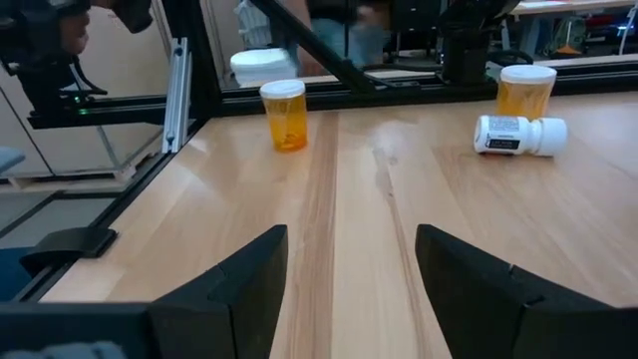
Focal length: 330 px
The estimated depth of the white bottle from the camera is 28.3 centimeters.
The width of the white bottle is 3.2 centimeters.
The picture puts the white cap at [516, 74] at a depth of 29.7 centimeters.
